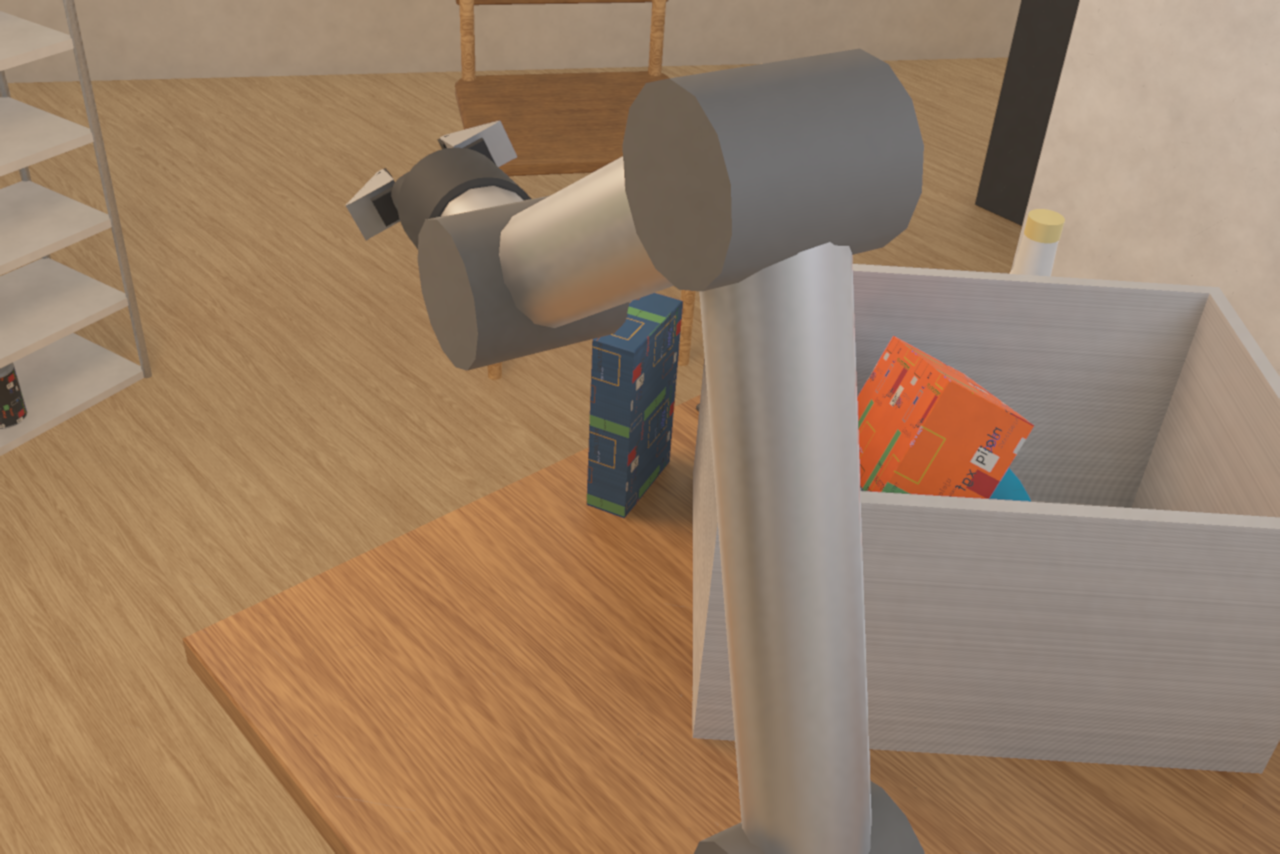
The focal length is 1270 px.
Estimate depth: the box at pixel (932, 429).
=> The camera is 0.81 meters from the box at pixel (932, 429).
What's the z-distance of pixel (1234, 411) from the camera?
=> 0.94 meters.
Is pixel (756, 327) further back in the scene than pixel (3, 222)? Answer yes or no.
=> No.
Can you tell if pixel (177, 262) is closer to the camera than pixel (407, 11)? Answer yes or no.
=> Yes.
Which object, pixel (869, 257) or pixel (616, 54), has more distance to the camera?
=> Pixel (616, 54).
